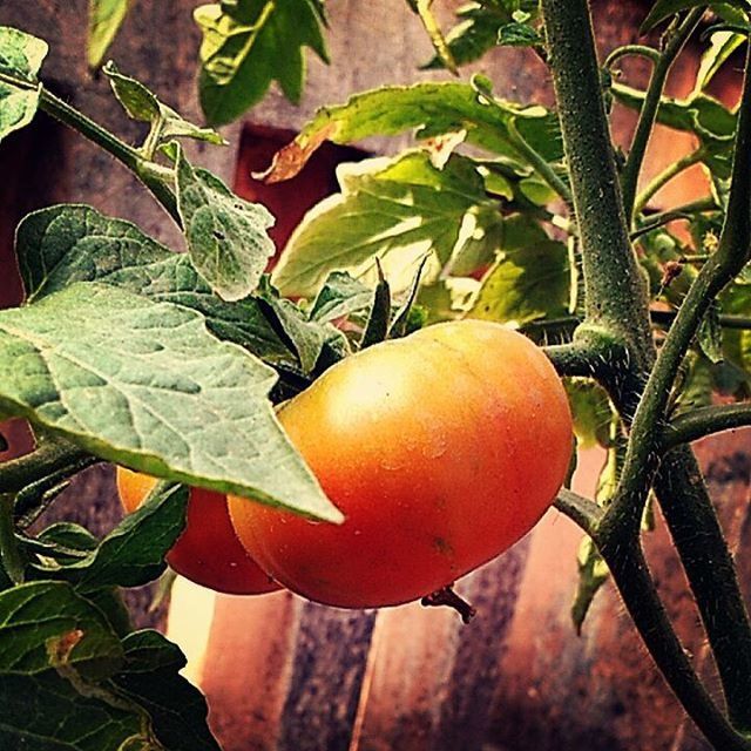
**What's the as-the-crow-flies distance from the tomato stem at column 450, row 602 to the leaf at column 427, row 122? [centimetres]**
19 centimetres.

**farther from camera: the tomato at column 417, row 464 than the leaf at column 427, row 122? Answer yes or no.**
No.

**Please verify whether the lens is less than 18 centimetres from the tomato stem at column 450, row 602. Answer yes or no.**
No.

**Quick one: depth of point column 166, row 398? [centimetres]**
26 centimetres.

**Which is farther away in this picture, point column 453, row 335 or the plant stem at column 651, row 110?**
The plant stem at column 651, row 110.

